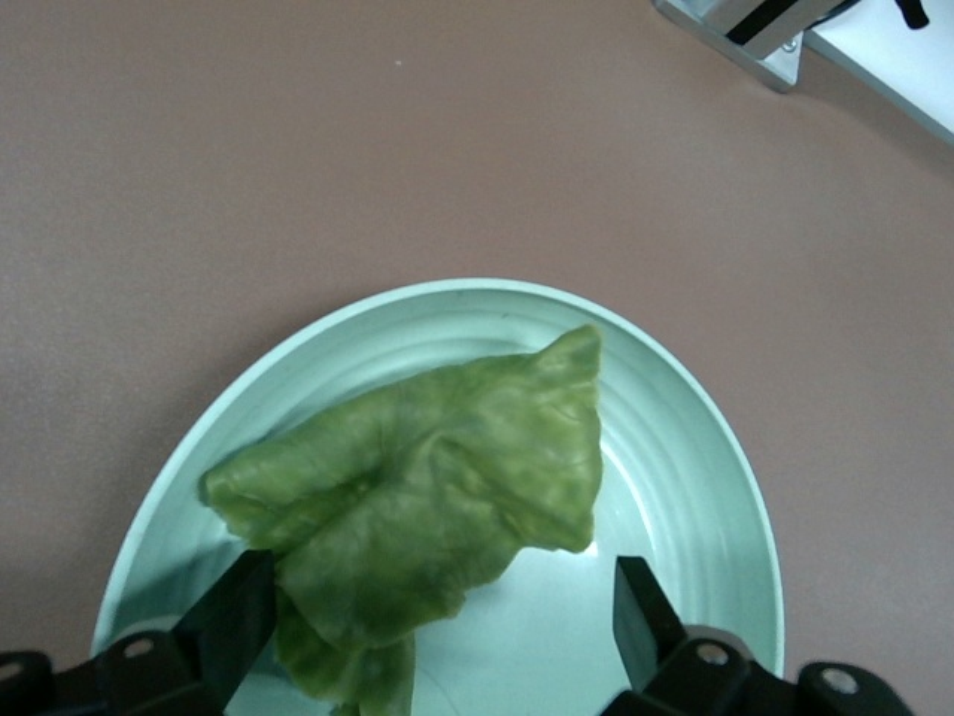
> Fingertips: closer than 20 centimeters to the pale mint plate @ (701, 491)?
Yes.
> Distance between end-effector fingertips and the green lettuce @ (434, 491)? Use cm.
3
